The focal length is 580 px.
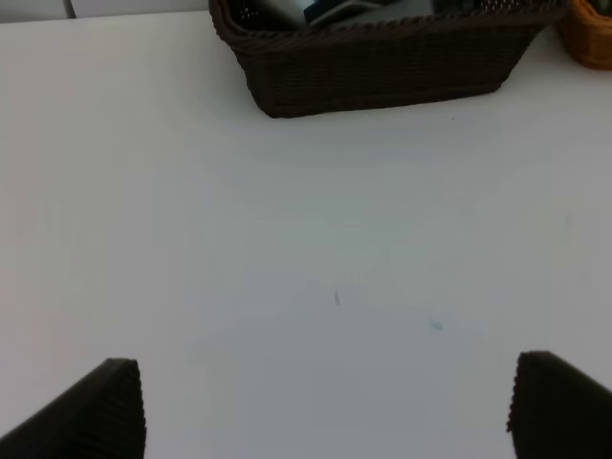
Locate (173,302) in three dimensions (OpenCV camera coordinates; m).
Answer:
(-0.101, 0.051, 0.427)

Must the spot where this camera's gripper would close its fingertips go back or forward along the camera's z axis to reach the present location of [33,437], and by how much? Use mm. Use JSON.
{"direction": "back", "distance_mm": 35}

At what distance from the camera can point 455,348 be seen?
0.41 metres

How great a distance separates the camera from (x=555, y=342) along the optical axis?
1.363 ft

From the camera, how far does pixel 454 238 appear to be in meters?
0.47

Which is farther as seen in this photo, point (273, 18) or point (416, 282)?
point (273, 18)

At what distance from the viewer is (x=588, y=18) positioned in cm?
54.0

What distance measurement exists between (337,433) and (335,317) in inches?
3.26

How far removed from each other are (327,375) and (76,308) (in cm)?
18.8

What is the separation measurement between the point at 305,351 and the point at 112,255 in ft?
0.55

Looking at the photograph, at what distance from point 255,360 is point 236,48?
0.24 m

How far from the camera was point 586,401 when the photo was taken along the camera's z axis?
96 millimetres

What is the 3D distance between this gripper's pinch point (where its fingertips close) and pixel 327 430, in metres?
0.27

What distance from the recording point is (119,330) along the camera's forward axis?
0.41 meters

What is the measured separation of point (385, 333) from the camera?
41.6 cm

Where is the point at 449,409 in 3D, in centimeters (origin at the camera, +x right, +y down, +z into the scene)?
(9.1, 11.6, 38.4)

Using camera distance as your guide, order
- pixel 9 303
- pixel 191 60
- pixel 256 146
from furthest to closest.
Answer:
pixel 191 60 → pixel 256 146 → pixel 9 303

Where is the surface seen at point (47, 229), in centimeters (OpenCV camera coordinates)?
(-20.8, -0.3, 46.2)

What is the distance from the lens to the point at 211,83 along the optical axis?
568 millimetres

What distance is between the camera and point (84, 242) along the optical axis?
0.46 metres

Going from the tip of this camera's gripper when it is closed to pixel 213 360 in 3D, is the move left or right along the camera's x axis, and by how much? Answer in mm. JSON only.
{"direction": "left", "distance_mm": 71}

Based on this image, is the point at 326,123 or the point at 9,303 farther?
the point at 326,123

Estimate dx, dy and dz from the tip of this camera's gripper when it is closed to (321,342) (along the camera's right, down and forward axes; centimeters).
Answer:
(0.4, 4.7, 28.7)

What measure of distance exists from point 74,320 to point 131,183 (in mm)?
130

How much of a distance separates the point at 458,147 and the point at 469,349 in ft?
0.65

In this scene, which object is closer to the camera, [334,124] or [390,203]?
[390,203]

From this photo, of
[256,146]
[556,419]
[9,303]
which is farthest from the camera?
[256,146]
